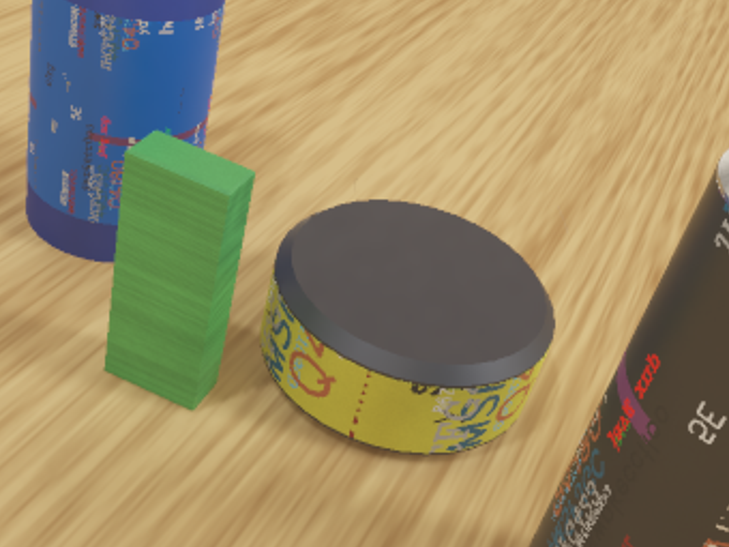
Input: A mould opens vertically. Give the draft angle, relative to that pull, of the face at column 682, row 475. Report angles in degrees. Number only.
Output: 0
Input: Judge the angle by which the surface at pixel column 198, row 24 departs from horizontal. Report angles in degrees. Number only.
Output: 90
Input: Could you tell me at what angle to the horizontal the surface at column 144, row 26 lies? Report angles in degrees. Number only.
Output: 89
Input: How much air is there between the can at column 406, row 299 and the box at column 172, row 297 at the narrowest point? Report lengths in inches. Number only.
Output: 0.6
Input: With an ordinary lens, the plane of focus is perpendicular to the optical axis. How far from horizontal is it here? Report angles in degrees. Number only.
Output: 54
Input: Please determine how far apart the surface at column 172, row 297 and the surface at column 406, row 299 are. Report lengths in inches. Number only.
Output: 2.6
